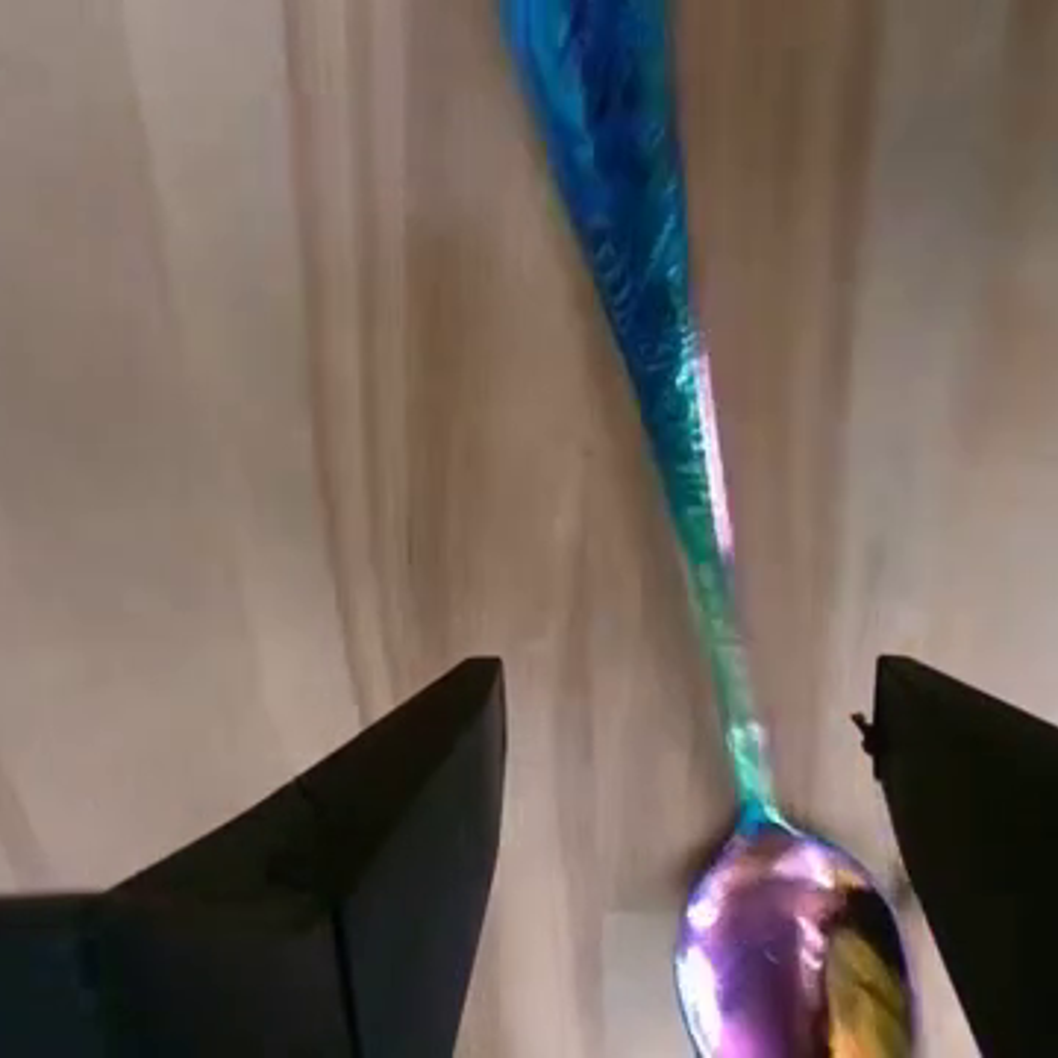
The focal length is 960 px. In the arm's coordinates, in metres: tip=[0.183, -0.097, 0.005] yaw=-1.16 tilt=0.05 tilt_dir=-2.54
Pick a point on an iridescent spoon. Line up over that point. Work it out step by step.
Iridescent spoon: pixel (689, 504)
Going straight down, the gripper lands at: (693, 627)
Offset right in the picture ≈ -0.001 m
Offset up in the picture ≈ 0.018 m
Picture right, in the arm's axes = (cos(yaw), sin(yaw)) = (cos(-1.16), sin(-1.16)) = (0.399, -0.917)
Picture up, in the arm's axes = (-sin(yaw), cos(yaw)) = (0.917, 0.399)
Move = offset right × picture right + offset up × picture up = -0.001 × (0.399, -0.917) + 0.018 × (0.917, 0.399) = (0.016, 0.008) m
New position = tip + move = (0.183, -0.097) + (0.016, 0.008) = (0.199, -0.089) m
Distance to move = √(0.016² + 0.008²) = 0.018 m
Lined up before the move (within 0.02 m)? 0.018 < 0.02, so yes
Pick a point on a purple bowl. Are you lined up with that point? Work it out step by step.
Purple bowl: pixel (783, 947)
Going straight down, the gripper lands at: (693, 627)
Offset right in the picture ≈ 0.014 m
Offset up in the picture ≈ -0.046 m
Picture right, in the arm's axes = (cos(yaw), sin(yaw)) = (cos(-1.16), sin(-1.16)) = (0.399, -0.917)
Picture up, in the arm's axes = (-sin(yaw), cos(yaw)) = (0.917, 0.399)
Move = offset right × picture right + offset up × picture up = 0.014 × (0.399, -0.917) + (-0.046) × (0.917, 0.399) = (-0.037, -0.031) m
New position = tip + move = (0.183, -0.097) + (-0.037, -0.031) = (0.146, -0.128) m
Distance to move = √((-0.037)² + (-0.031)²) = 0.048 m
Lined up (within 0.02 m)? 0.048 ≥ 0.02, so no
